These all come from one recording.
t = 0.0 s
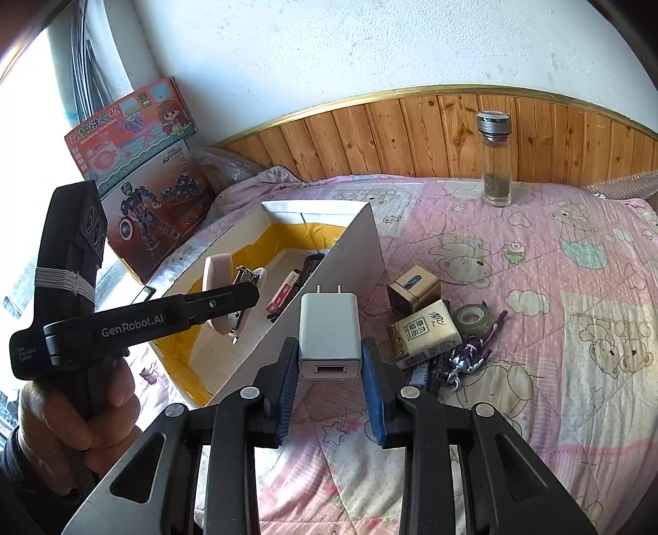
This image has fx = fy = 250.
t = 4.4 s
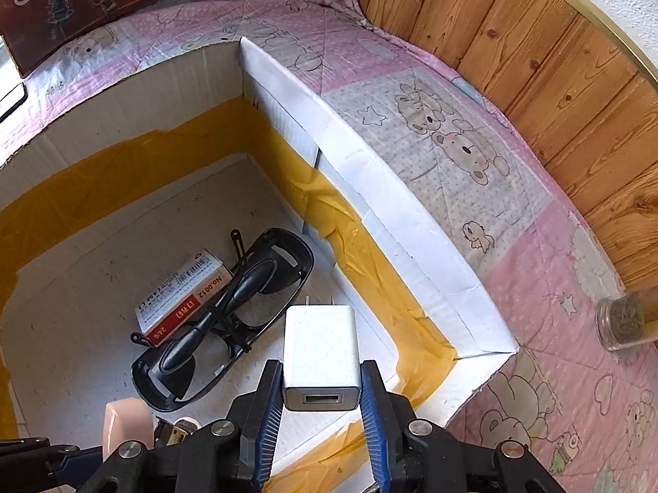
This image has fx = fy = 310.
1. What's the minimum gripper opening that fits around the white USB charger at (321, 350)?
2.9 cm
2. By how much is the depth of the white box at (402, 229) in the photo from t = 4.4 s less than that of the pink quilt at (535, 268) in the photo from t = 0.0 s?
16.0 cm
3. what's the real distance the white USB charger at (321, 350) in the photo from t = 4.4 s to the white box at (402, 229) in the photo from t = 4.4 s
6.0 cm
